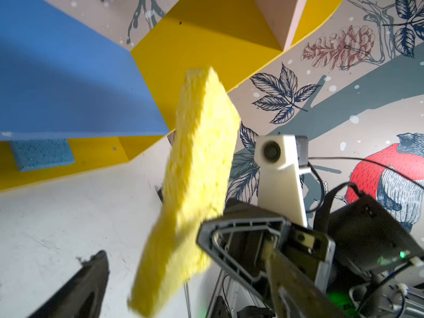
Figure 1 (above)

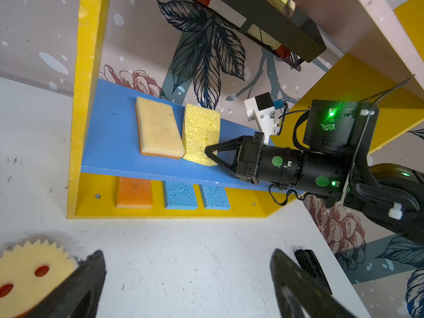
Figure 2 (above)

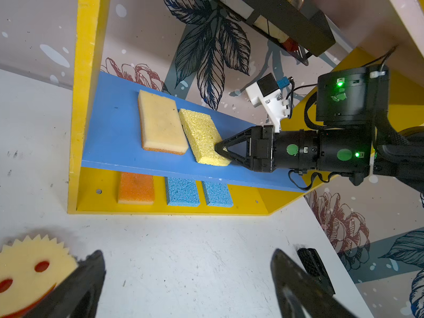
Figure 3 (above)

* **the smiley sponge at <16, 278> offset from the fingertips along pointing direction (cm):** 6.7
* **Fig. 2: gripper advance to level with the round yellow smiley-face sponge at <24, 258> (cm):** 8.8
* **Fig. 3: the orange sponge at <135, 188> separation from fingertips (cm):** 27.7
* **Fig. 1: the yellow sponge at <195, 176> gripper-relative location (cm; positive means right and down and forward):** 0.6, -3.3, 2.2
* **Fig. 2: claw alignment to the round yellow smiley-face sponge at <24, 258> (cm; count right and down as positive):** -20.4, 12.3
